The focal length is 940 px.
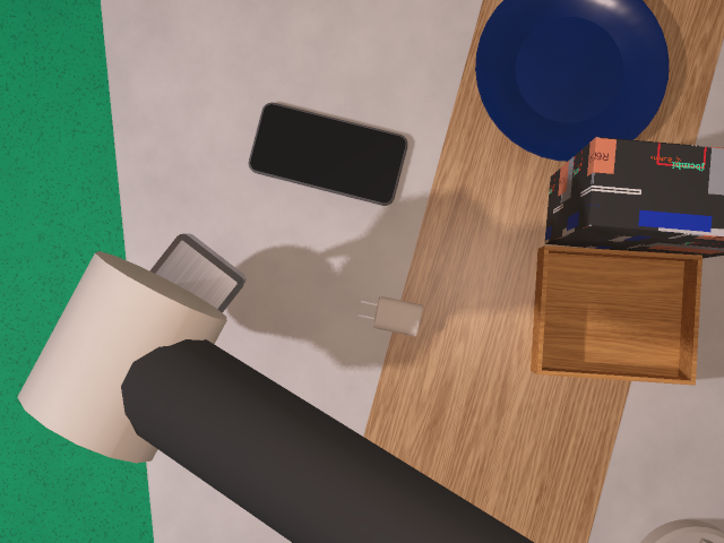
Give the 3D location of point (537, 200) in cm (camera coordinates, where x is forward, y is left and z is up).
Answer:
(86.8, -16.3, 6.5)

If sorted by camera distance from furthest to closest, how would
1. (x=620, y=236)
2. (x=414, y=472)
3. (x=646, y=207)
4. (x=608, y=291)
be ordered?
(x=608, y=291) → (x=620, y=236) → (x=646, y=207) → (x=414, y=472)

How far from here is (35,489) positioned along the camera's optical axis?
1.52m

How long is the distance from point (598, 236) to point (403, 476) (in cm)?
36.2

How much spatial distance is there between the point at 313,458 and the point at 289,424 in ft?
0.07

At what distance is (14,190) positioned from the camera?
1.53 metres

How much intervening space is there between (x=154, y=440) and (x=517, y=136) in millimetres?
495

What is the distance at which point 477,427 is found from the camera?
2.837ft

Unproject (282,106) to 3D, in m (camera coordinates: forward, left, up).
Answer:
(0.875, 0.074, 0.154)

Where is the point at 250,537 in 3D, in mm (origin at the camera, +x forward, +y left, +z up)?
(872, 104, -248)

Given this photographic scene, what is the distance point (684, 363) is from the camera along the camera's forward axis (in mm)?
836

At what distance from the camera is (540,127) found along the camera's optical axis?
33.91 inches

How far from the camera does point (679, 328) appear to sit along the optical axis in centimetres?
85.5

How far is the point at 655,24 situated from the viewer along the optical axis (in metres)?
0.85

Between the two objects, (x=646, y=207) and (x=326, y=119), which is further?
(x=326, y=119)

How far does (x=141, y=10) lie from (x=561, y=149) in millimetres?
417

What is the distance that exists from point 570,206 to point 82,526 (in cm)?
109.0

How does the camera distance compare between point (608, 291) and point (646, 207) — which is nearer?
point (646, 207)

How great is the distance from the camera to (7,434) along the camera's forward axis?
152.1 cm

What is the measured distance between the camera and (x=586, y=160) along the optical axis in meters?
0.69

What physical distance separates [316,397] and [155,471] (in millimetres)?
166

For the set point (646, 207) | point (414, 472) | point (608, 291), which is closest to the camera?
point (414, 472)
